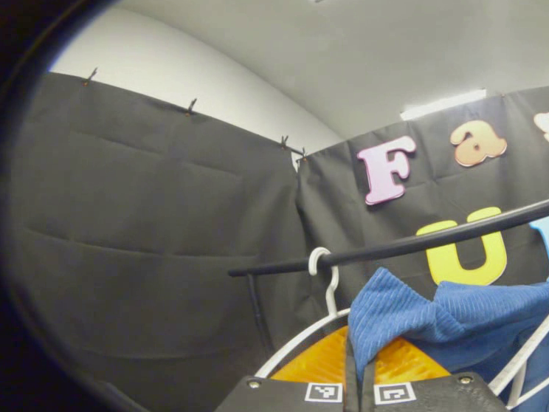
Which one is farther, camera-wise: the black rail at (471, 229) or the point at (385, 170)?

The point at (385, 170)

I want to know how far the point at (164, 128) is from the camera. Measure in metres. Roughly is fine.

0.87 metres

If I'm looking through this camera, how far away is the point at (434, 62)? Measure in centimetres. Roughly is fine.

151 centimetres

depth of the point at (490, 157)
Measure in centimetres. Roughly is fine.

62 centimetres

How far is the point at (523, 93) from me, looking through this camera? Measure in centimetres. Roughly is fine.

51 centimetres

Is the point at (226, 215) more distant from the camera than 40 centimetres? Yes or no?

Yes

